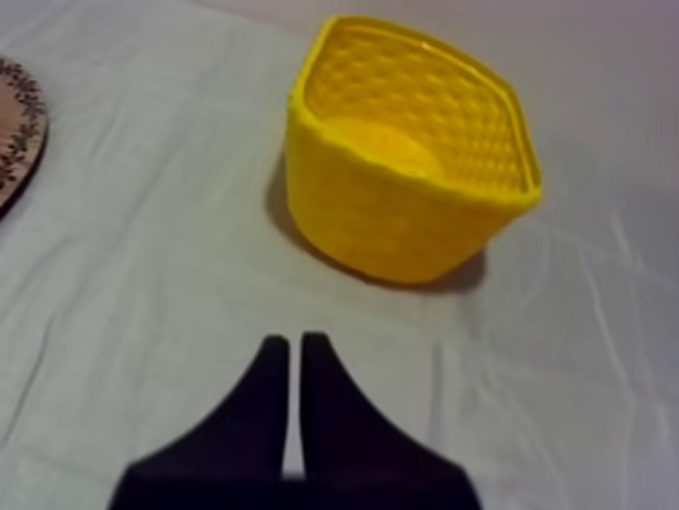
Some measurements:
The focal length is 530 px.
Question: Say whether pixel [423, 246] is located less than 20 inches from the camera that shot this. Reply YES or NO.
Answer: YES

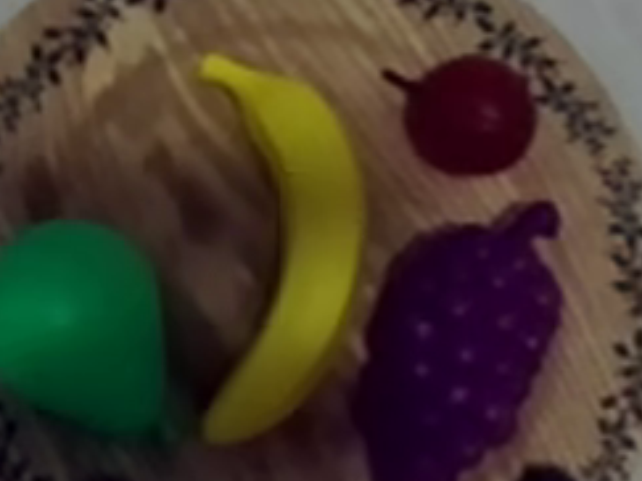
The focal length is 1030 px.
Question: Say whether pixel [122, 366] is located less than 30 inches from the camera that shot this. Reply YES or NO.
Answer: YES

